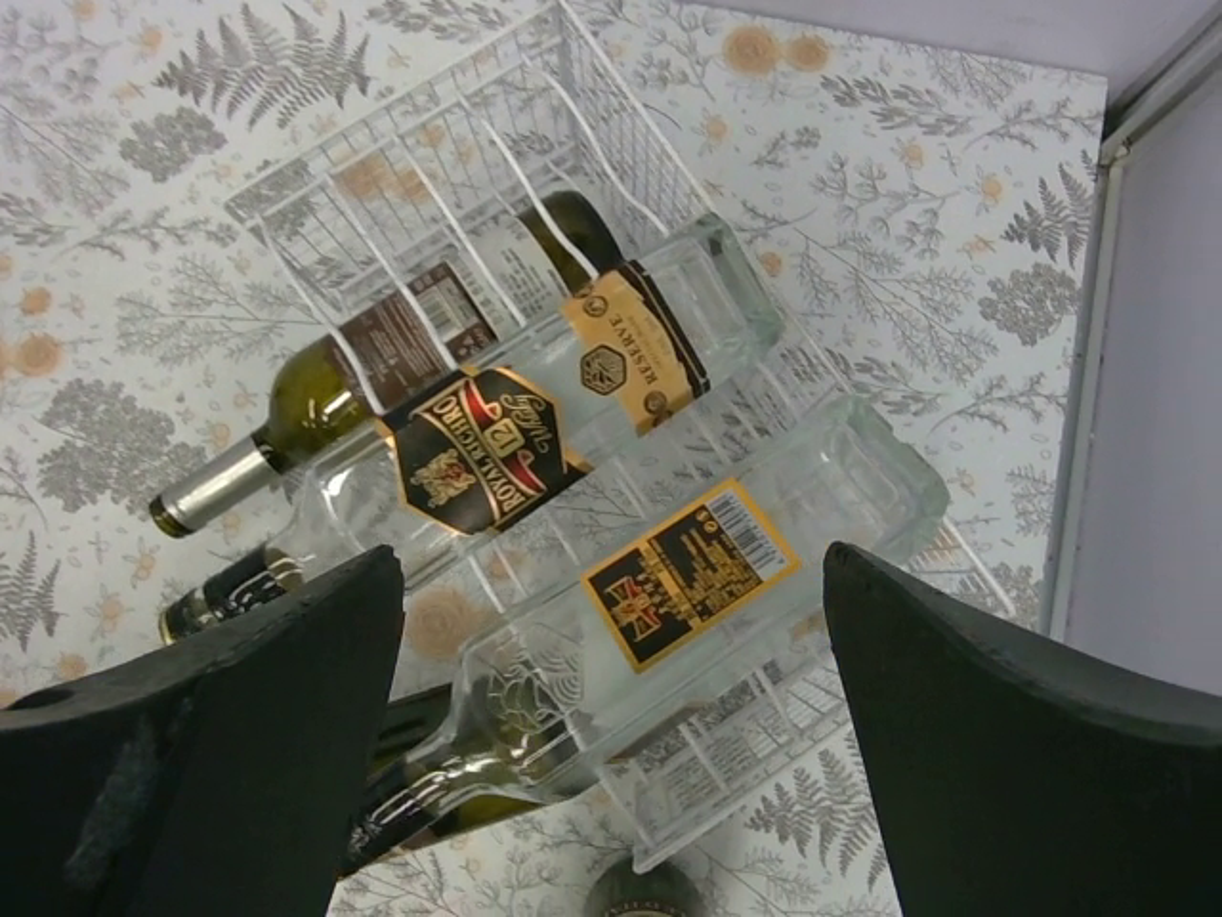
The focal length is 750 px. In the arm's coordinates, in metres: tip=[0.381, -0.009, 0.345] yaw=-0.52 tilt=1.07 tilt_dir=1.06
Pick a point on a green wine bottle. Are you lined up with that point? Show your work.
Green wine bottle: pixel (625, 887)
Where the gripper would land if lowered vertically: (618, 590)
Error right in the picture ≈ 0.000 m
Error up in the picture ≈ -0.155 m
Picture right, in the arm's axes = (cos(yaw), sin(yaw)) = (cos(-0.52), sin(-0.52)) = (0.868, -0.497)
Picture up, in the arm's axes = (-sin(yaw), cos(yaw)) = (0.497, 0.868)
Move = error right × picture right + error up × picture up = 0.000 × (0.868, -0.497) + (-0.155) × (0.497, 0.868) = (-0.077, -0.135) m
Goal = tip + move = (0.381, -0.009) + (-0.077, -0.135) = (0.304, -0.144) m
Distance to move = √((-0.077)² + (-0.135)²) = 0.155 m
Lined up (within 0.02 m)? 0.155 ≥ 0.02, so no
